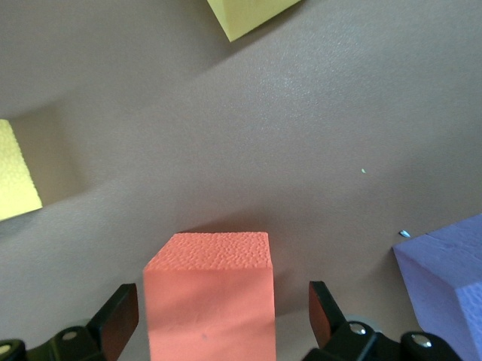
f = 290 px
If columns are counted from the image's left edge, is the yellow block at [19, 195]'s column number minus the orange block at [209, 296]'s negative or positive? Return JSON.

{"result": "negative"}

If the orange block at [209, 296] were pushed straight away from the yellow block at [19, 195], which way would it move from the camera's view, left or right? Return JSON.

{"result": "right"}

